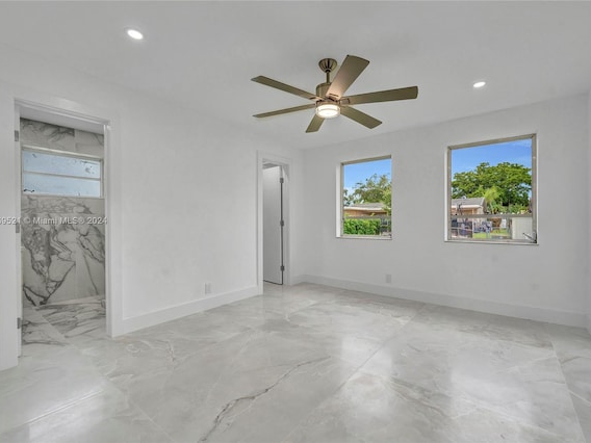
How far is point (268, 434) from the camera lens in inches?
66.9

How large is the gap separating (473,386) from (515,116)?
330cm

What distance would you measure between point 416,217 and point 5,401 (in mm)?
4699

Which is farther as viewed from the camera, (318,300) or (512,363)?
(318,300)

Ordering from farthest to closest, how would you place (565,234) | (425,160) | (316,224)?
(316,224) → (425,160) → (565,234)

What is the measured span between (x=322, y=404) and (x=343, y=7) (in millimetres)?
2670

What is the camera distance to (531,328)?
322 centimetres

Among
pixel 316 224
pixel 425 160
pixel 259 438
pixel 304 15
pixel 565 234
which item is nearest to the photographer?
pixel 259 438

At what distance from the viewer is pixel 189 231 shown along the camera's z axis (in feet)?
12.7

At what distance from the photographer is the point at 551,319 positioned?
336 cm

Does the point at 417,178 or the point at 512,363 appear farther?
the point at 417,178

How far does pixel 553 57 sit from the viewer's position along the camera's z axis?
2.46 metres

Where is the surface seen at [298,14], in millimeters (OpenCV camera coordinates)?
(22, -1439, 2016)

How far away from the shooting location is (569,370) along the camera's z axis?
230cm

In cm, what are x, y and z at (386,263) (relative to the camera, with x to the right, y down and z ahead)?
(152, 70, 476)

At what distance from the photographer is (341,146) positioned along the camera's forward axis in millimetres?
5309

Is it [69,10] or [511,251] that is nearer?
[69,10]

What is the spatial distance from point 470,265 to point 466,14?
312 cm

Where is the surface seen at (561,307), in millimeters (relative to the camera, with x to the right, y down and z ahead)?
(3158, 1018, 3321)

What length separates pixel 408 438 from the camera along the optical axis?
5.34ft

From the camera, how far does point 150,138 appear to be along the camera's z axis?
137 inches

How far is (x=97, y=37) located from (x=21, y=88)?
2.89ft

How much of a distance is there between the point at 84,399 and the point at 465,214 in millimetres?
4598
